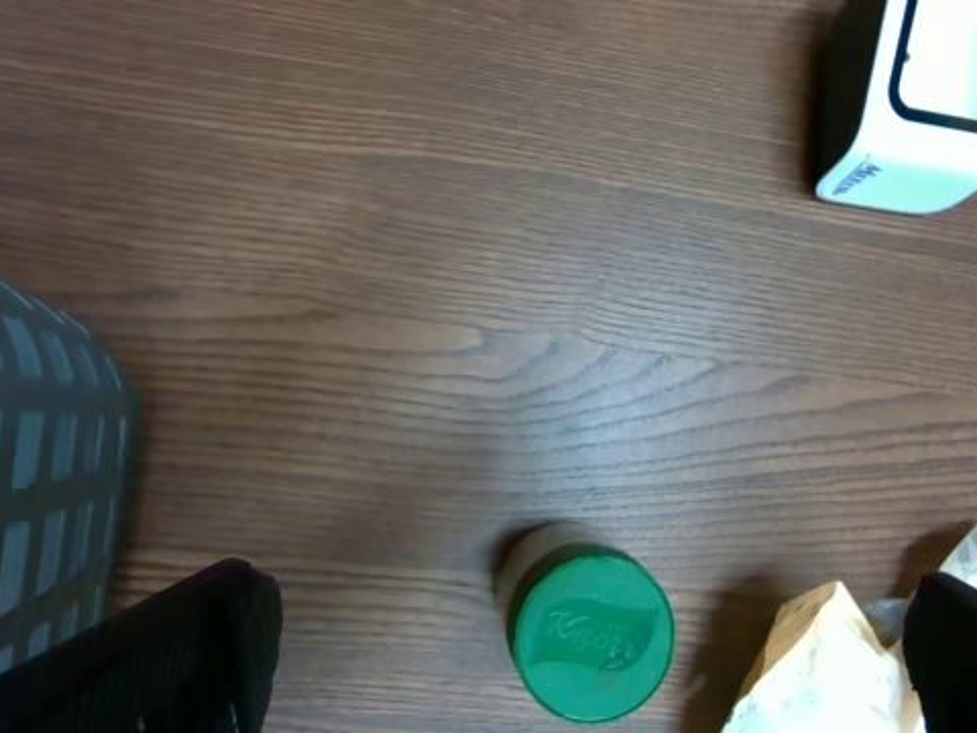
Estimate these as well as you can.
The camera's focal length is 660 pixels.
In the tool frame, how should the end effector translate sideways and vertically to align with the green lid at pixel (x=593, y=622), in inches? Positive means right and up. 0.1, -5.2
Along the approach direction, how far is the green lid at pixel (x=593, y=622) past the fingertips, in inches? 4.6
